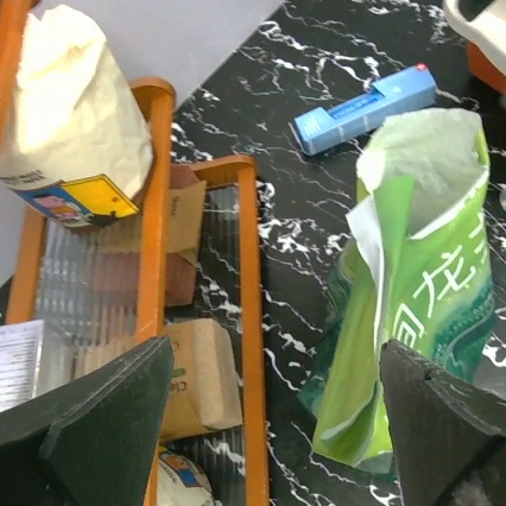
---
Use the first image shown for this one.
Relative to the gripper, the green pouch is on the right.
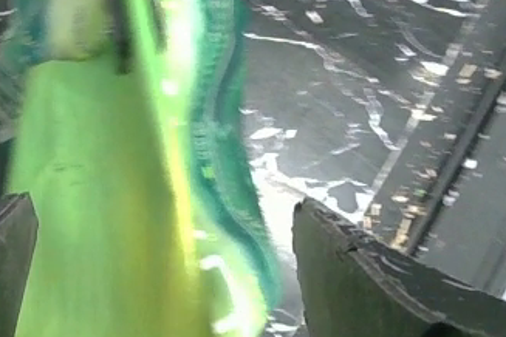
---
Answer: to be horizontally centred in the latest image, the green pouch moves right.
